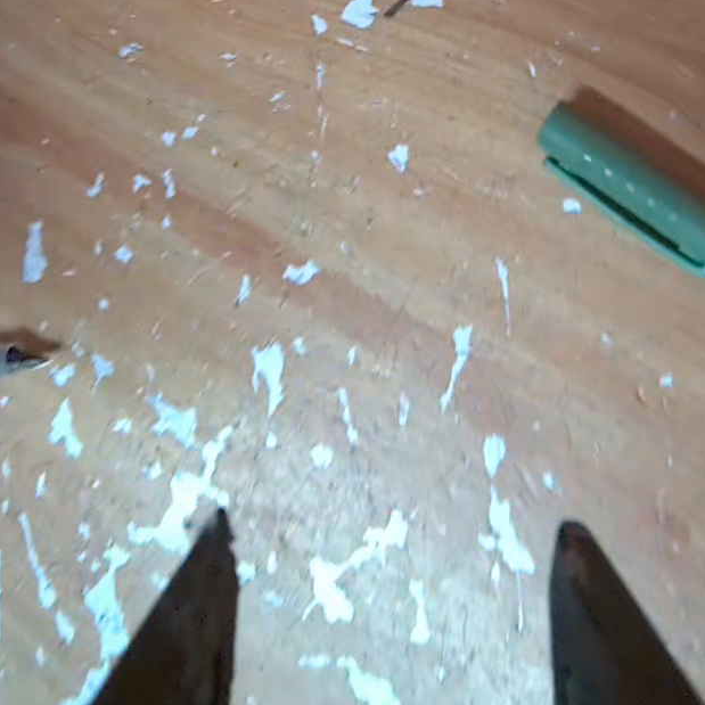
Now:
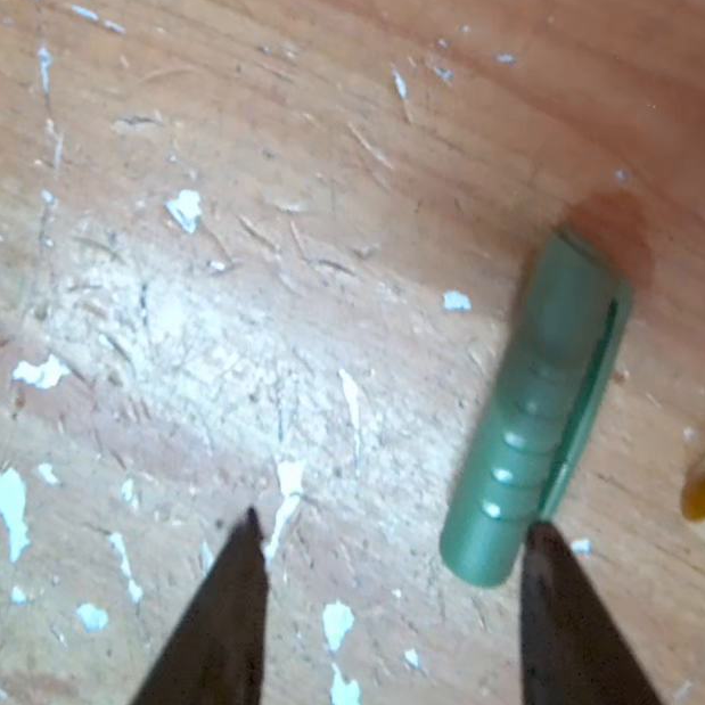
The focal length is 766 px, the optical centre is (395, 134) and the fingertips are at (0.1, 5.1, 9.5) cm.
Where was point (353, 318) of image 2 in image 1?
[504, 221]
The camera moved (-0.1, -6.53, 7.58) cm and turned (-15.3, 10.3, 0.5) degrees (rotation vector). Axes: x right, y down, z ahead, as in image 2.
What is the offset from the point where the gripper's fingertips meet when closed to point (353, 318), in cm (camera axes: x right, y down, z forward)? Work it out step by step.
Same point in image 1: (504, 221)
Lens distortion: small
Without the rotation = (504, 221) rotated by (15.3, -10.3, -0.5) degrees = (365, 14)
Shift in y = 14 - 318 = -304 px
Pixels from centre = 14 - 134 = -120 px
Depth = (focal length × move down - pixels from centre × move ahead) / shift = (766 × (-6.53) - (-120) × 7.58) / (-304) = (-5001.98 - (-909.6)) / (-304) = -4092.38 / (-304) = 13.5 cm
Right of the camera ≈ -0.7 cm
Down from the camera ≈ 3.0 cm
Offset = (right, down, depth) - fingertips = (-0.7, 3.0, 13.5) - (0.1, 5.1, 9.5) = (-0.8, -2.1, 4.0) cm
Between the fingers? no
